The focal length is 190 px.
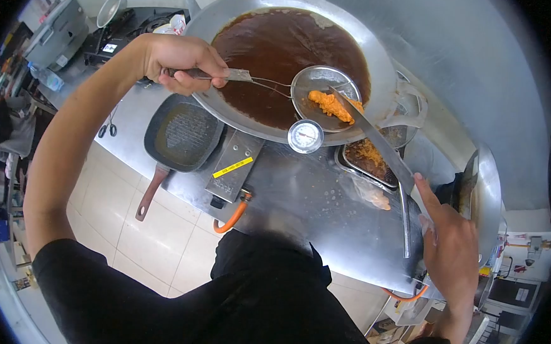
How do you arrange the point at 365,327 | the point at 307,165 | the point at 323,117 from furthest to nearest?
the point at 365,327
the point at 307,165
the point at 323,117

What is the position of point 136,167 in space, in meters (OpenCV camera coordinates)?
(-0.454, -0.017, 0.517)

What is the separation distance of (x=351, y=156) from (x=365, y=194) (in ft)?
0.440

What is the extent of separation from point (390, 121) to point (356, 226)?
411mm

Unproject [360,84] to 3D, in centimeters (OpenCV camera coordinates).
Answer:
(21.2, -21.7, 41.1)

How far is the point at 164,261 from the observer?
128.1 centimetres

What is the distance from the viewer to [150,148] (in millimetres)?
526

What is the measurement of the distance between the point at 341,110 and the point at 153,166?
54.2 cm

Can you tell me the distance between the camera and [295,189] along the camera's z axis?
59.2cm

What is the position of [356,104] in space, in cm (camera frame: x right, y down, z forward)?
(15.5, -12.9, 33.2)

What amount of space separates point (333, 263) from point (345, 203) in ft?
0.680

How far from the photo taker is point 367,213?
0.625 metres

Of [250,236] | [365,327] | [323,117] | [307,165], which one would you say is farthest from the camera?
[365,327]

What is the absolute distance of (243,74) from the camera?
0.830 ft

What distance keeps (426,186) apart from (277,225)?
1.496 ft

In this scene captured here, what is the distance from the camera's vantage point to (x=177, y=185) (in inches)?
21.50

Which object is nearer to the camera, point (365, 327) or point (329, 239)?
point (329, 239)

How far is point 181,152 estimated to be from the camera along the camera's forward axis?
0.555 m

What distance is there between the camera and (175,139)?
55.7 centimetres

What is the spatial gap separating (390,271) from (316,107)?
705 mm

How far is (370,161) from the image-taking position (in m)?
0.579

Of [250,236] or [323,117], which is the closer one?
[323,117]
